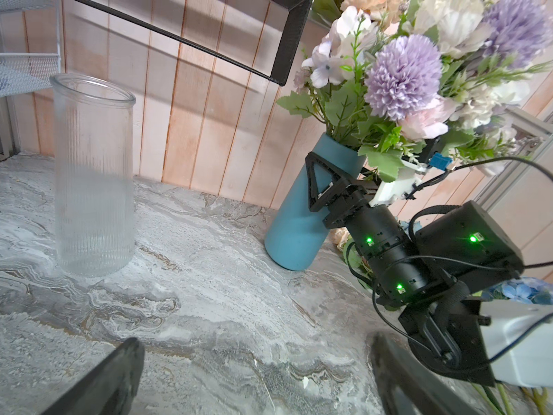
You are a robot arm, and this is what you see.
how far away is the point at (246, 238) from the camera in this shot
0.446 m

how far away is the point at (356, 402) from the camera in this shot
0.275 m

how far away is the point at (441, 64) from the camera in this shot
0.241 m

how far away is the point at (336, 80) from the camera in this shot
0.291 m

